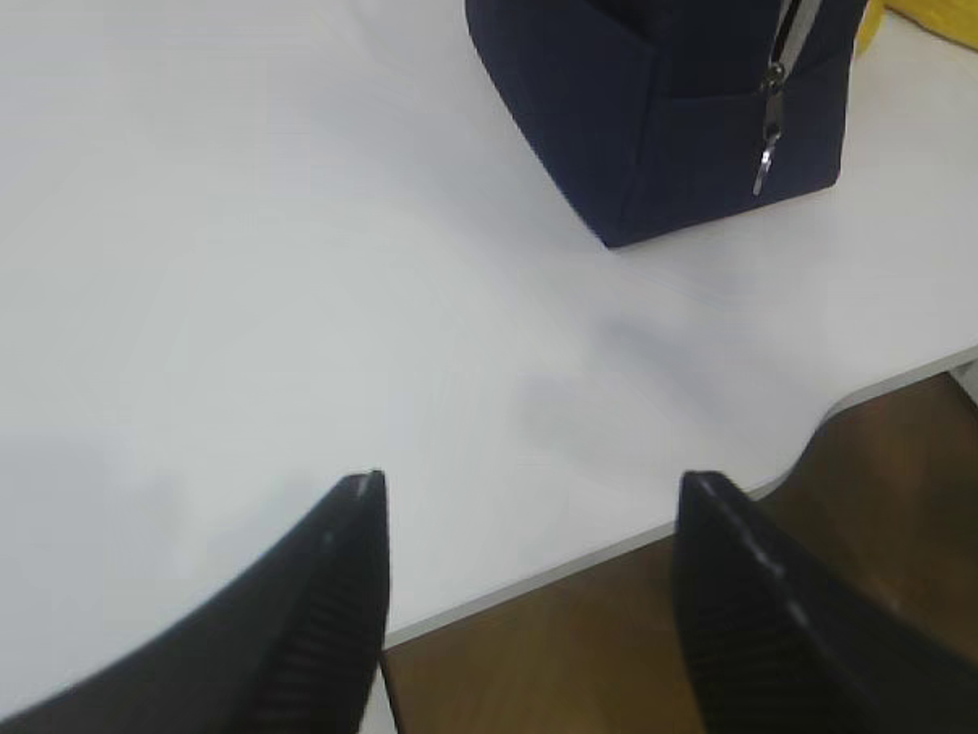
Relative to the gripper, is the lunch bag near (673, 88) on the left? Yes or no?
no
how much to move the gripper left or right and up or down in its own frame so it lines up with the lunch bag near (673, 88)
right by 6 centimetres / up by 4 centimetres
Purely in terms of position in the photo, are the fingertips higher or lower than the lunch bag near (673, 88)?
lower
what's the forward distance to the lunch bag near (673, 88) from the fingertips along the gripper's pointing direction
approximately 26 centimetres
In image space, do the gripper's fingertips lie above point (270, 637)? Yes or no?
yes
